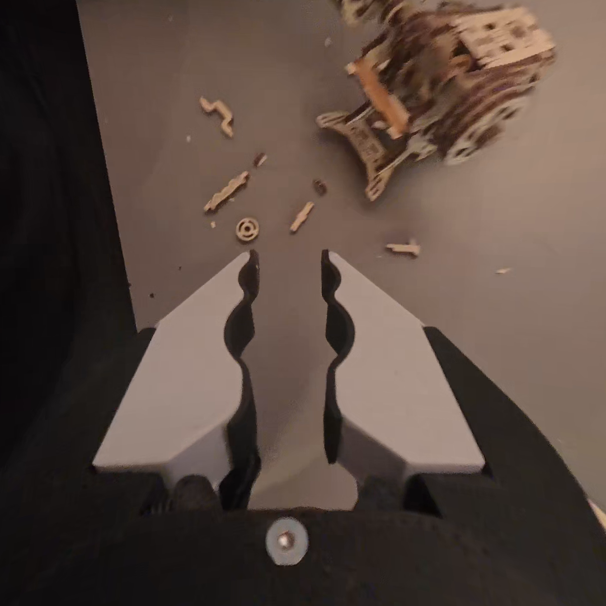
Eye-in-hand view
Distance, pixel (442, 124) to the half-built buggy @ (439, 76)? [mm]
21
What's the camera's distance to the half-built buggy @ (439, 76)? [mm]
135
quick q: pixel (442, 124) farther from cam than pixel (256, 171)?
No
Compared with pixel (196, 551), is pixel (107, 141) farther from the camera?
Yes
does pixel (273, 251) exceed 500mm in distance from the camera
No
